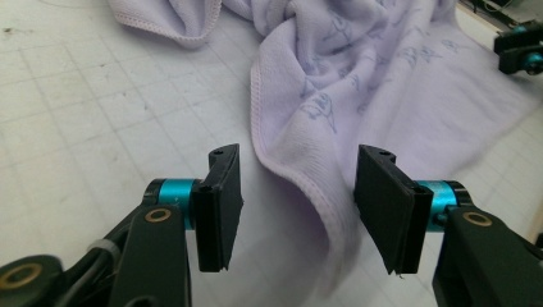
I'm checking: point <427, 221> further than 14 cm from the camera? Nope
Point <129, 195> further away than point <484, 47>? Nope
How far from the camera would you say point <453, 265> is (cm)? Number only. 6.3
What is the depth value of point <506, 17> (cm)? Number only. 248.1
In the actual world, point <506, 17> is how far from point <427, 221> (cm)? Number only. 341.0
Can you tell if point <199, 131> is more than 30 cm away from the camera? Nope
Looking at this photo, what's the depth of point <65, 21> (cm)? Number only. 16.8
